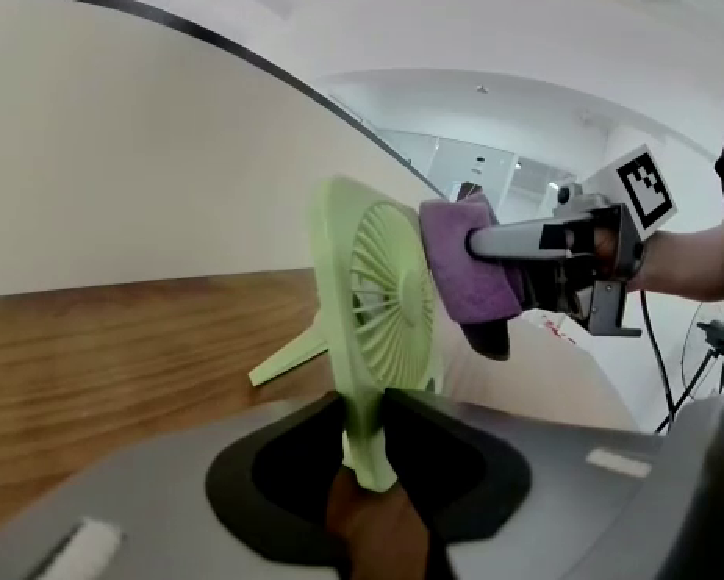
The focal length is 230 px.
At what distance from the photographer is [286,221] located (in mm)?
332

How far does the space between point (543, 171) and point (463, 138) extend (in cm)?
133.2

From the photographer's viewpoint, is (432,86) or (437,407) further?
(432,86)

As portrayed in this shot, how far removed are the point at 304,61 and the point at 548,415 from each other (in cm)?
381.3

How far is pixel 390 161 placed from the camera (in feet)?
1.559

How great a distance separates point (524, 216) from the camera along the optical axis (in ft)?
10.580

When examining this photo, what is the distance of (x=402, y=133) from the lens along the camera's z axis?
3.626 meters

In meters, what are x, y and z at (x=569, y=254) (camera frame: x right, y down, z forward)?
(0.160, -0.026, 0.145)

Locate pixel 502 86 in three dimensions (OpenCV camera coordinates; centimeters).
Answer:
(159.1, -227.7, 187.6)

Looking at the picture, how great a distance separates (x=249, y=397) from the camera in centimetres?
14.7

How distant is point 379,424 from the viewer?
106mm

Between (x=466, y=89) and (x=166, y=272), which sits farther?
(x=466, y=89)

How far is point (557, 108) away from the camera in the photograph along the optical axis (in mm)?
1879

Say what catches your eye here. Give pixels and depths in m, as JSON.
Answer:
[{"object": "round grille", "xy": [394, 296], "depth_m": 0.125}, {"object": "cloth", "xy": [473, 279], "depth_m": 0.182}]

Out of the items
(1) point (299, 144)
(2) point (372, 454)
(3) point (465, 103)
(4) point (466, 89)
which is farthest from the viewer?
(3) point (465, 103)

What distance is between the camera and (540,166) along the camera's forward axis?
272.7 cm

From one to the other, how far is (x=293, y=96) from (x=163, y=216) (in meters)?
0.216

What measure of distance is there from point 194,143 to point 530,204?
4.292 metres
